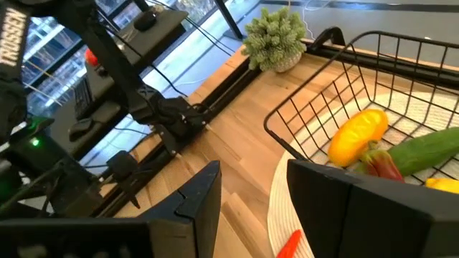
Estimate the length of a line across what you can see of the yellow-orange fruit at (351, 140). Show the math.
True size ≈ 10.9 cm
Opposite edges: (330, 160), (384, 112)
Size in the image = √((384 − 330)² + (160 − 112)²) = 72 px
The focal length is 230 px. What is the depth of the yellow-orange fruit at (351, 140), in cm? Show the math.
Depth = focal length × true size / size in the image = 230 × 10.9 / 72 = 34.8 cm
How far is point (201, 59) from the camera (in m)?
3.02
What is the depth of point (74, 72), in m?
2.94
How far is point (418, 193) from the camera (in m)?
0.05
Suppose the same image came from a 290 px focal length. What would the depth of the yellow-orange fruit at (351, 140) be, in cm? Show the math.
Depth = focal length × true size / size in the image = 290 × 10.9 / 72 = 43.9 cm
